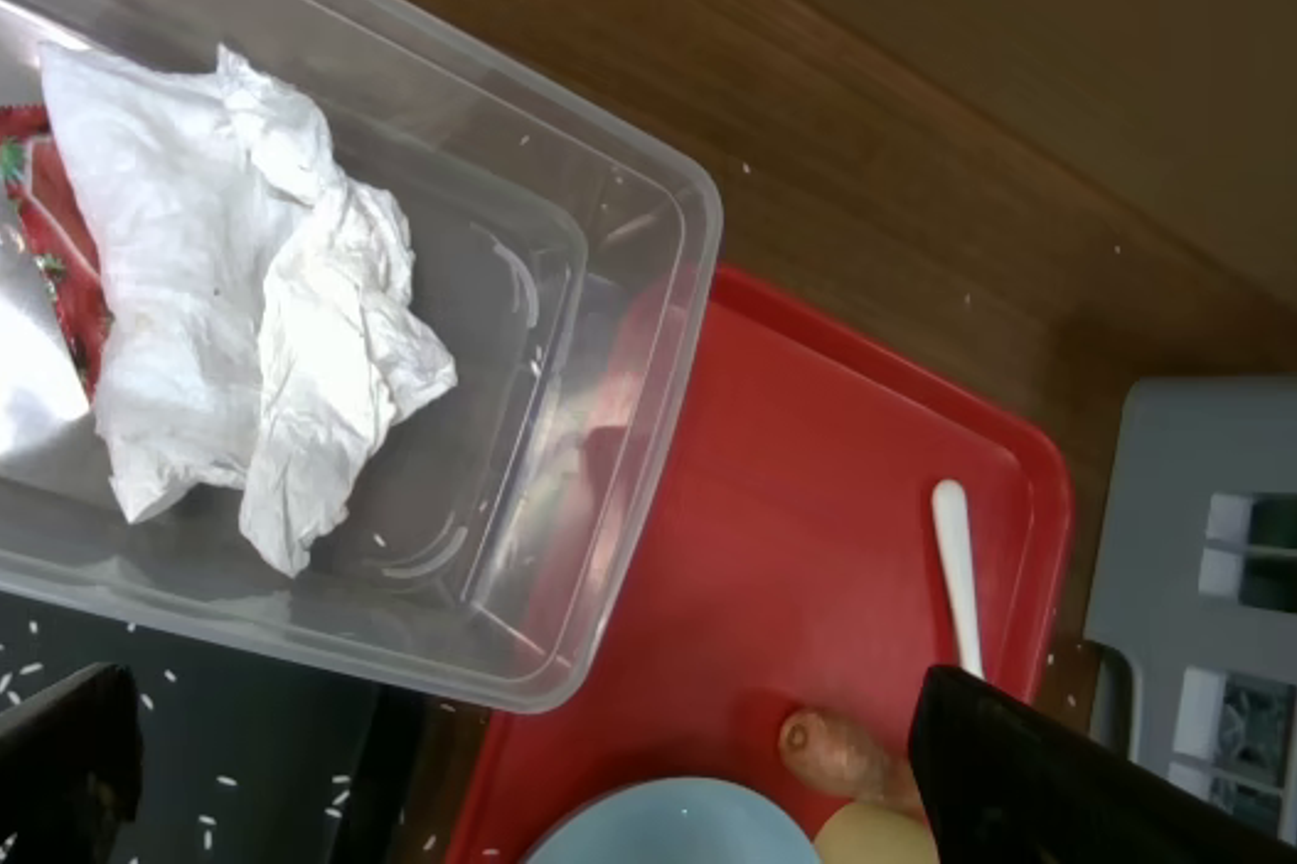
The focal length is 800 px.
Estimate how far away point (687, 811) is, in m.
0.36
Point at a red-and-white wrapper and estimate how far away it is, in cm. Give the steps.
Position in the image: (50, 212)
Edge pixels: (7, 108), (100, 354)
Apparent size = √((100 - 7)² + (354 - 108)²) = 263 px
Real size ≈ 8.9 cm
Distance = focal length · real size / apparent size = 800 · 8.9 / 263 = 27.1 cm
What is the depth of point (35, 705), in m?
0.08
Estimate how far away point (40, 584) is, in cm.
19.4
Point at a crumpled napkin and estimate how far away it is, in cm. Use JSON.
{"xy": [271, 323], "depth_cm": 28.6}
